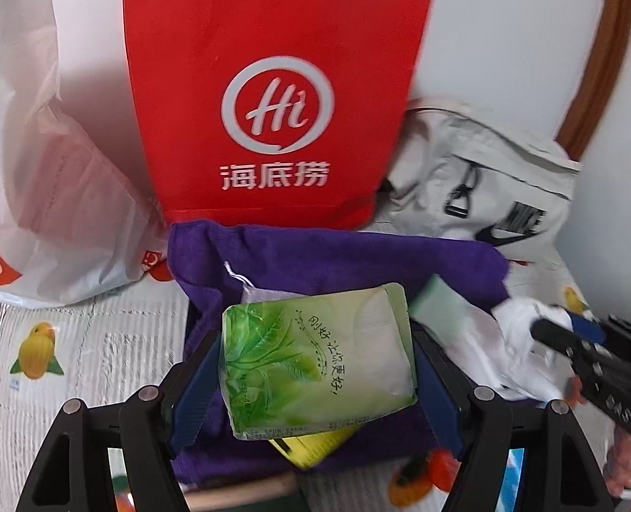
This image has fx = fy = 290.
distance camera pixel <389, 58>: The range from the camera to pixel <389, 58> is 184 mm.
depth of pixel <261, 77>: Looking through the camera, pixel <261, 77> is about 178 mm away.
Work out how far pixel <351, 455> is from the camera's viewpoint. Judging by eye, pixel <351, 455> is 161 mm from the camera.
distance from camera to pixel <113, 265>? Pixel <113, 265> lies at roughly 223 mm from the camera.
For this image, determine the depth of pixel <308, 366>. The depth of pixel <308, 366> is 99 mm.
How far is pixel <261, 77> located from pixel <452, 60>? distance from pixel <261, 77> to pixel <452, 60> is roughly 292 mm
